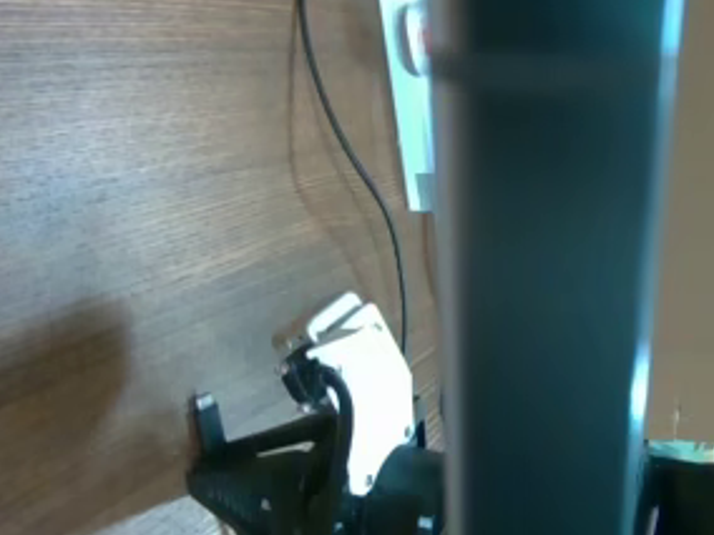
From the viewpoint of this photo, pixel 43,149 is 36.0 cm away.
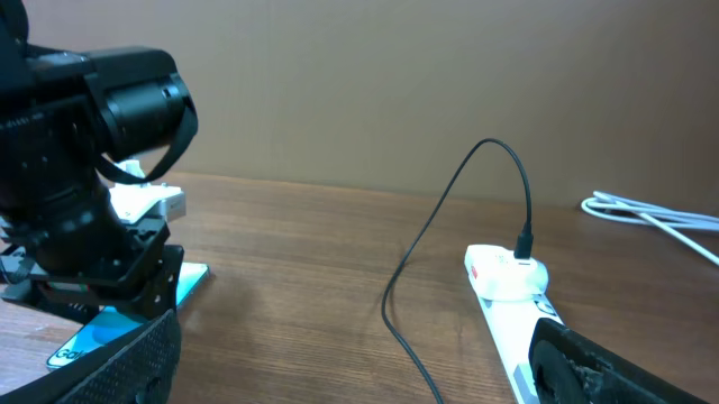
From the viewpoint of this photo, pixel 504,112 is 56.3 cm away.
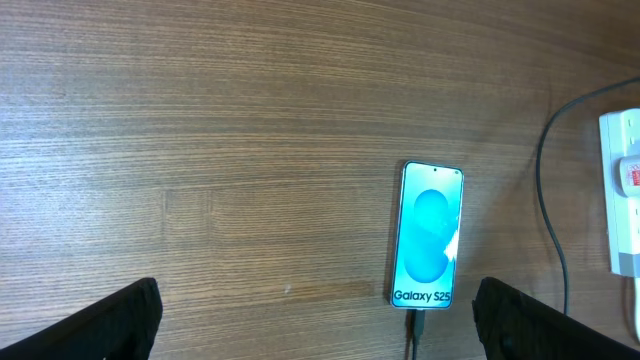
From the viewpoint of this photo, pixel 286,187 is 29.9 cm away.
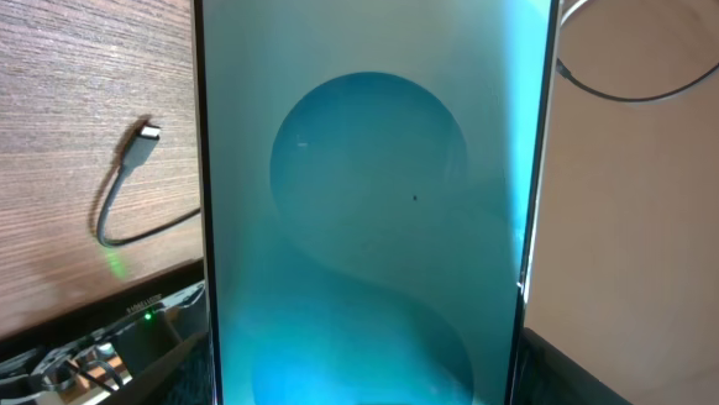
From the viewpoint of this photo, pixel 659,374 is 72.4 cm away.
